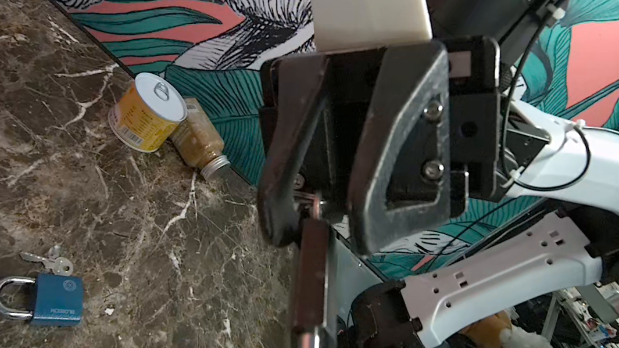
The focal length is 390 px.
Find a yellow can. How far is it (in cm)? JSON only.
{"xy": [147, 113], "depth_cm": 47.4}
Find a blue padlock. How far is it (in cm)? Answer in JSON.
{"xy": [58, 302], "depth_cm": 30.9}
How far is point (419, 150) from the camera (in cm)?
14.5
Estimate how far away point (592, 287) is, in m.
0.39
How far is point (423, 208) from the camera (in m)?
0.14
